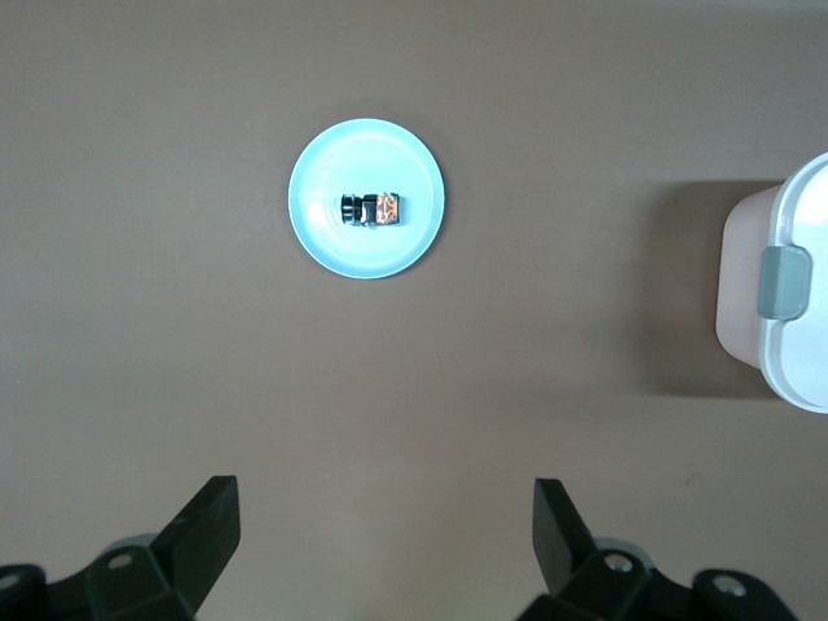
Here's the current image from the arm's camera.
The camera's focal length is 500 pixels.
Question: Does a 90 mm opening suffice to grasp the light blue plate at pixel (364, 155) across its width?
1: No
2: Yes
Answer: 1

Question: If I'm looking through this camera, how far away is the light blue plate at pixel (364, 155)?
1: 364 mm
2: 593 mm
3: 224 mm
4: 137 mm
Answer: 2

